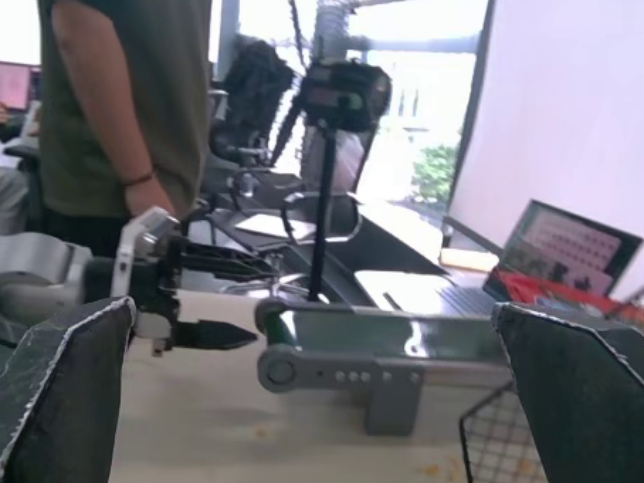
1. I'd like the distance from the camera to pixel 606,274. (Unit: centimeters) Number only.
95.4
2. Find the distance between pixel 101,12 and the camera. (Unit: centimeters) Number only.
81.7
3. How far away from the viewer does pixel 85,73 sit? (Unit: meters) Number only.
0.819
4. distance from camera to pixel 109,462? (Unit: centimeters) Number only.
8.3
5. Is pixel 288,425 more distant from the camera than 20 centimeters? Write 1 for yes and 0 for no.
1
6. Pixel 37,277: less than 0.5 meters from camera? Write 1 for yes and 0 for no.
1
